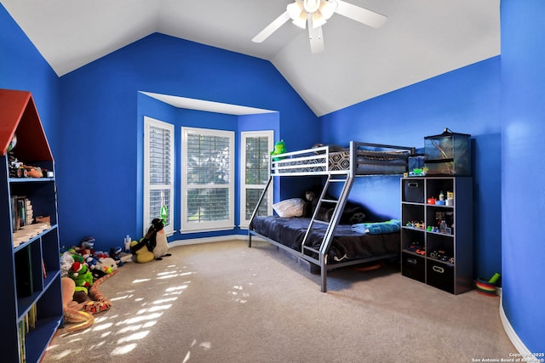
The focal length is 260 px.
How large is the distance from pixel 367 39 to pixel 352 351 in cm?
336

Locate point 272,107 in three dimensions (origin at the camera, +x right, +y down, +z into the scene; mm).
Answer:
(8, -1339, 4664)

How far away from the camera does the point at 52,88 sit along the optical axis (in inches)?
119

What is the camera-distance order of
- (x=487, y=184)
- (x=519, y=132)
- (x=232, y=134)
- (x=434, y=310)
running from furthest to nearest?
1. (x=232, y=134)
2. (x=487, y=184)
3. (x=434, y=310)
4. (x=519, y=132)

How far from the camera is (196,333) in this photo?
1880mm

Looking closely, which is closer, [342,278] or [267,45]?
[342,278]

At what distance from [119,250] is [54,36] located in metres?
2.52

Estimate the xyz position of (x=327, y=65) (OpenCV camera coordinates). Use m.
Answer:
(0.84, -1.78, 3.95)

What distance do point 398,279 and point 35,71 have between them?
4.37 m

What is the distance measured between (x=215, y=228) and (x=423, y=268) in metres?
3.31

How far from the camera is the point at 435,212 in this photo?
2.88 metres

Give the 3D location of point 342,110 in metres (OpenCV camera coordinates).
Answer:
(1.23, -1.24, 4.54)

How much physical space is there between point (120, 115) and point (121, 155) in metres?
0.57

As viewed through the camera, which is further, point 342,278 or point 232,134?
point 232,134

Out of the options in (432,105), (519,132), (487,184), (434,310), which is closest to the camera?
(519,132)

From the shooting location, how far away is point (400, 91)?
3.53 meters

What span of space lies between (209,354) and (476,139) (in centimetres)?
317

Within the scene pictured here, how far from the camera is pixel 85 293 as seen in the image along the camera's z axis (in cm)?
237

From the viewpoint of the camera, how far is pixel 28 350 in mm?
1514

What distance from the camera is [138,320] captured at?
2.05 m

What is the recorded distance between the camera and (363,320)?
2.05 m

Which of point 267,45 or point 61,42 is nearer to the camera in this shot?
point 61,42

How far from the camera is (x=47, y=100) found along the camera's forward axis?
289 cm
